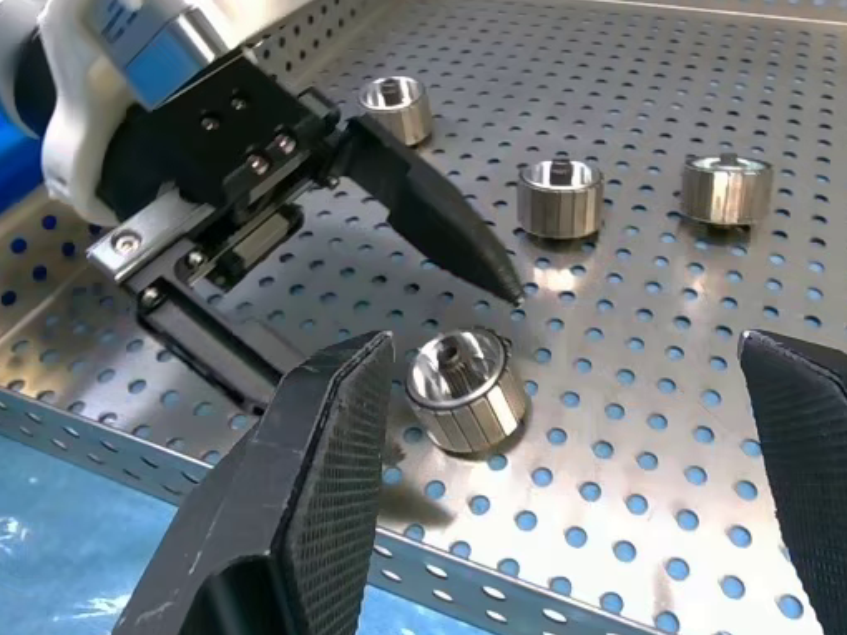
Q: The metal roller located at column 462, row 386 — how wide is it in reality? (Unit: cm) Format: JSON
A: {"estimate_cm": 3.4}
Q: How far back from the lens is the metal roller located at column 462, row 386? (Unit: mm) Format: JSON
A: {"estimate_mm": 213}
